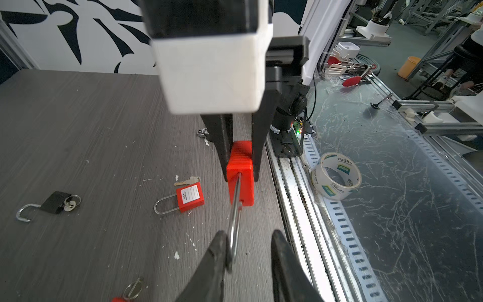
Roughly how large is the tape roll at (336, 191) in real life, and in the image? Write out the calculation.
Real size ~ 9.9 cm
Edges: (323, 196), (348, 158)
Apparent size = sqrt((348 - 323)**2 + (196 - 158)**2) = 45 px
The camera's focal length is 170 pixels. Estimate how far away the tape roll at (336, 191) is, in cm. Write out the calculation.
Depth = focal length * real size / apparent size = 170 * 9.9 / 45 = 37.4 cm
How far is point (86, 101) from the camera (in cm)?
46.3
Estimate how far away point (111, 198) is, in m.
0.317
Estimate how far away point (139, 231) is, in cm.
29.0
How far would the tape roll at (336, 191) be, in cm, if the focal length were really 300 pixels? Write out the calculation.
Depth = focal length * real size / apparent size = 300 * 9.9 / 45 = 66.0 cm
